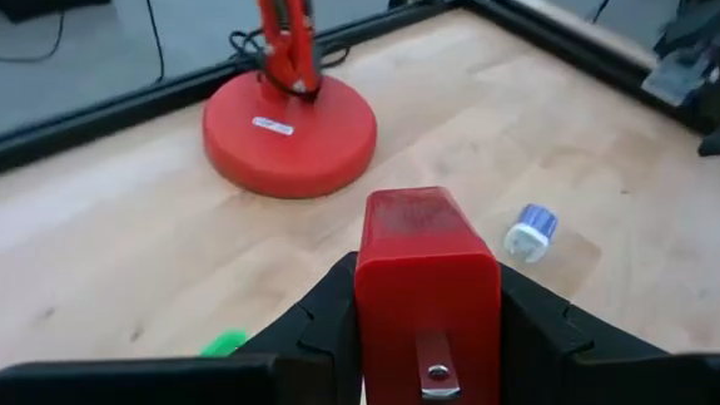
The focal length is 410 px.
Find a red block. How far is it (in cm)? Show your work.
Position in the image: (427, 267)
Opposite edges: (357, 302), (498, 302)
Span in pixels = 498 - 357 = 141 px
Actual span: about 2.6 cm
Distance from the camera = focal length * actual span / span in pixels = 410 * 2.6 / 141 = 7.6 cm
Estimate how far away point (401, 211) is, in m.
0.102
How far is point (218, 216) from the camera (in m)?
0.293
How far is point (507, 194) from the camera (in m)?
0.363
